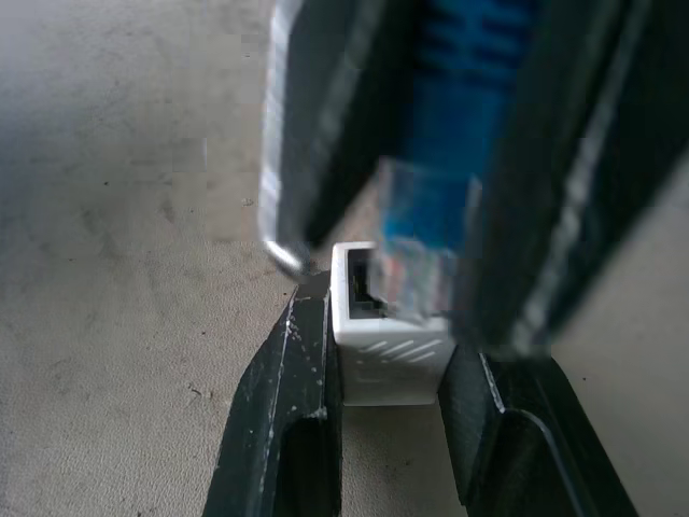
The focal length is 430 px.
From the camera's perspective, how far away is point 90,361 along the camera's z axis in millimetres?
89

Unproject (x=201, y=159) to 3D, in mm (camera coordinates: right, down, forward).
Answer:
(-42, -30, 125)

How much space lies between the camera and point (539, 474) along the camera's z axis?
0.06m

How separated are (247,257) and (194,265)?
0.50 inches

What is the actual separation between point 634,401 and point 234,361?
0.09 meters

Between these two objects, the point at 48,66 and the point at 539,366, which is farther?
the point at 48,66

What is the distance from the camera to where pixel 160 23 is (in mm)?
165

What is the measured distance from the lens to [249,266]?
106 mm

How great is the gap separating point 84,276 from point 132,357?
0.03m

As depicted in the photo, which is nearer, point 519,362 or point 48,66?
point 519,362

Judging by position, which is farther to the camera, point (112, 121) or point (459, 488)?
point (112, 121)

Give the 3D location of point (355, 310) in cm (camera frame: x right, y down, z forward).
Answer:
(0.2, 0.8, 6.9)

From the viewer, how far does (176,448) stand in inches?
3.17

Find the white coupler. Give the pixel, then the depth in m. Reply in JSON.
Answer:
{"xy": [388, 362], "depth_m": 0.072}

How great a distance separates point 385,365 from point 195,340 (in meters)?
0.04

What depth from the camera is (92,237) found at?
0.11 metres

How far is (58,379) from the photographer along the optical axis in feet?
0.28

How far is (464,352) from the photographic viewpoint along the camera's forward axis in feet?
0.23
